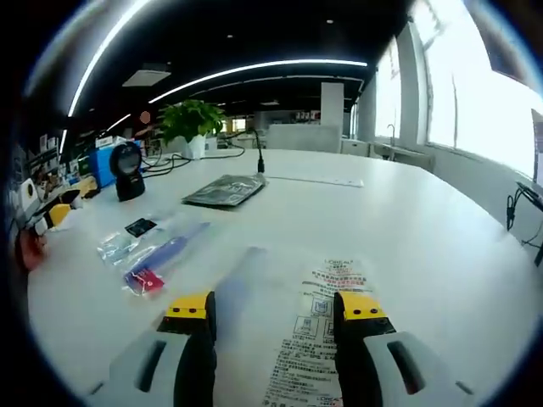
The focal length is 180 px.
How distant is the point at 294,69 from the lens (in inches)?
137.75

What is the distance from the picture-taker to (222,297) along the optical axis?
0.122 meters

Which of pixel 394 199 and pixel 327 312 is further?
pixel 394 199

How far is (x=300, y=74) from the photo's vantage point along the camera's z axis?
377.4 cm

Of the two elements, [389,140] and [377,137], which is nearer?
[389,140]

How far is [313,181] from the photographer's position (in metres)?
0.400

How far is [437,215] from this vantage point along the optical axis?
237 millimetres

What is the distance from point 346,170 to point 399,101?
261.9 cm

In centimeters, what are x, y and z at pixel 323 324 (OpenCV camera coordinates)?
(2.7, 7.6, 10.0)

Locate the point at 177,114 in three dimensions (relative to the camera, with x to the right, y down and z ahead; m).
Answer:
(-0.477, -0.437, 0.636)

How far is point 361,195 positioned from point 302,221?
0.162 m

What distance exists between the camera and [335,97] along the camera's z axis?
431.1 centimetres

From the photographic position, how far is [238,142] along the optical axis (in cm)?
408.8

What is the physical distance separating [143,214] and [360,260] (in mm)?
331

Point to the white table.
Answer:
[441,220]

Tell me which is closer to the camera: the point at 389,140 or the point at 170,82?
the point at 389,140

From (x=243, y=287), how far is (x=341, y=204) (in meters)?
0.209

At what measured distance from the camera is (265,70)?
353.0 cm
